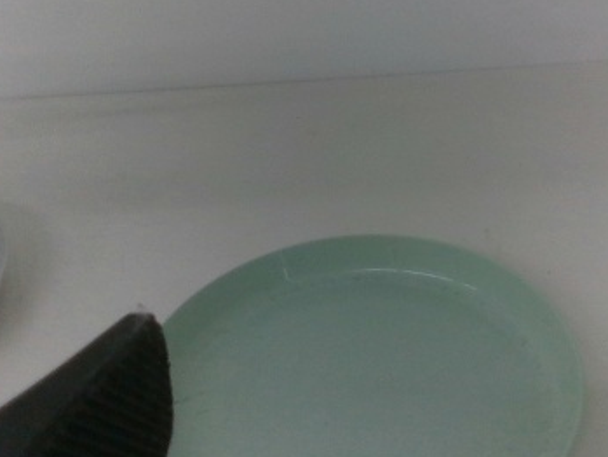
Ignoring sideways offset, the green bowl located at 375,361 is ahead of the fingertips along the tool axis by 206 mm.
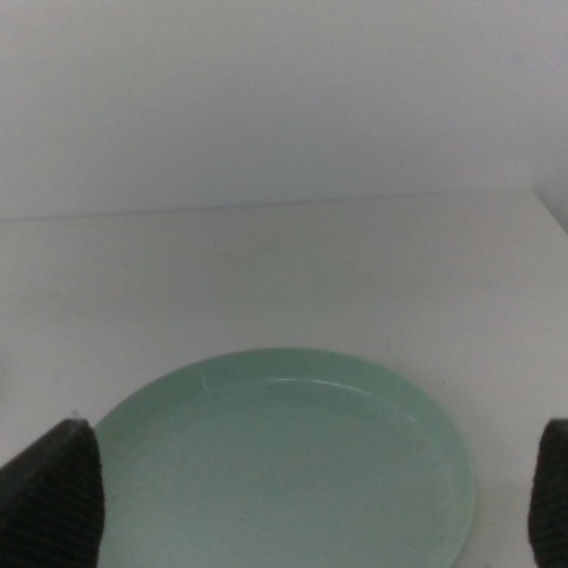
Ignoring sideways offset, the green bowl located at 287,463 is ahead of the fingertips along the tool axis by 206 mm.
